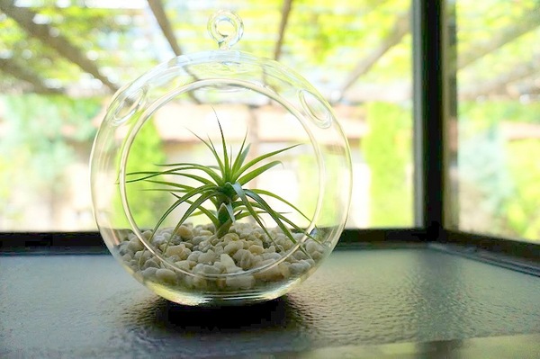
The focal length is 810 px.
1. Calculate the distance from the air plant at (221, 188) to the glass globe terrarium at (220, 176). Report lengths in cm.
0.6 centimetres.
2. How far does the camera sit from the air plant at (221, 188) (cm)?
30.3 centimetres.
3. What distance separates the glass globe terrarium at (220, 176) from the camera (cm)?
30.7 centimetres.
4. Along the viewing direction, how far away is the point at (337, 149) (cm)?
33.1 centimetres.
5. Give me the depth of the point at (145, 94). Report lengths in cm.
32.0 centimetres.
